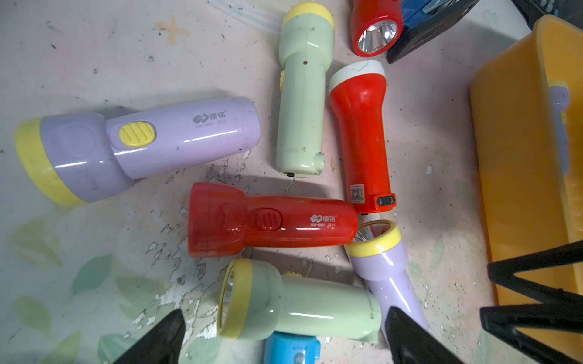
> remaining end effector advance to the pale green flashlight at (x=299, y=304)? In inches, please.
Roughly 1.1 in
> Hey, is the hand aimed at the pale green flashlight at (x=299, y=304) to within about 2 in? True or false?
True
